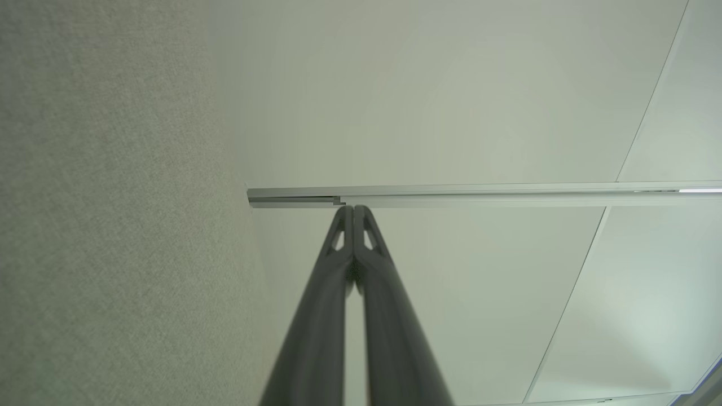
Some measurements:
Please report the distance between the lens and the surface at 131,191. [cm]
Estimated at 18.5 cm.
Can you tell how far the surface at 563,18 is from the camera (cm)?
Roughly 49.9 cm.
In this image, which is closer: the surface at 518,160 or the surface at 83,232?
Pretty sure it's the surface at 83,232.
Estimate, in the real 3D scene, the distance from the surface at 131,191 to the surface at 83,232. [cm]
Estimated: 4.0 cm.
